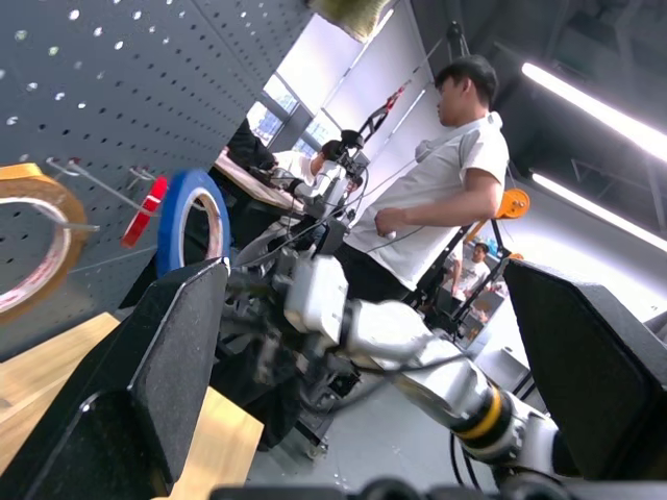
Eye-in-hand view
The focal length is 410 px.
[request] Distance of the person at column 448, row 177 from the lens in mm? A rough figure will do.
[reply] Around 1180 mm
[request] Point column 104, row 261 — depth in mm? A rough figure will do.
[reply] Around 523 mm
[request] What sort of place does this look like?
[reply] It looks like an indoor robotics workshop or lab with bright strip lights on the ceiling.
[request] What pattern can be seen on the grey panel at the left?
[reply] The panel is covered with rows of small holes.
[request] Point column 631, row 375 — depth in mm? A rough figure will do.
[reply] Around 64 mm
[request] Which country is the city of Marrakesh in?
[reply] Morocco
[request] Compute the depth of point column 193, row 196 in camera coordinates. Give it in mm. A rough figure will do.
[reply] Around 290 mm
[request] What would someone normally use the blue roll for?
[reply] Taping or sticking things together
